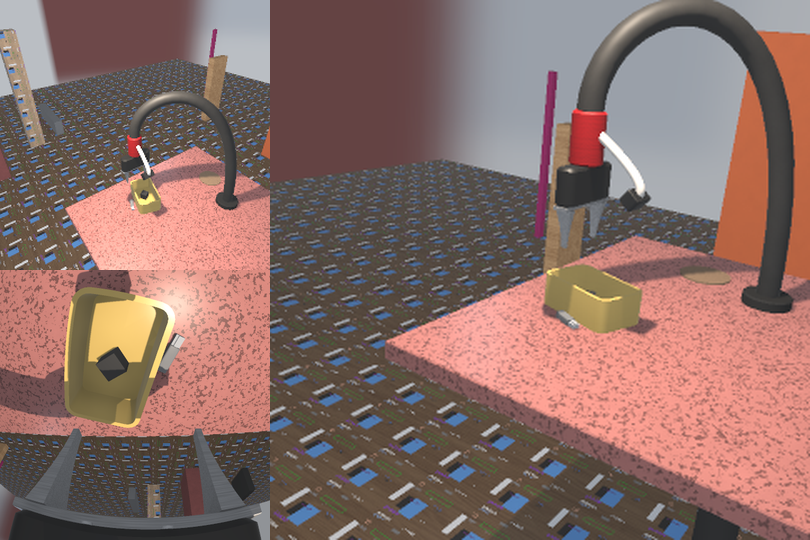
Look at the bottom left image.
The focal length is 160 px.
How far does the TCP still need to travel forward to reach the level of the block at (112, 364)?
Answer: 3.8 inches
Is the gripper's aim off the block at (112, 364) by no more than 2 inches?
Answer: Yes
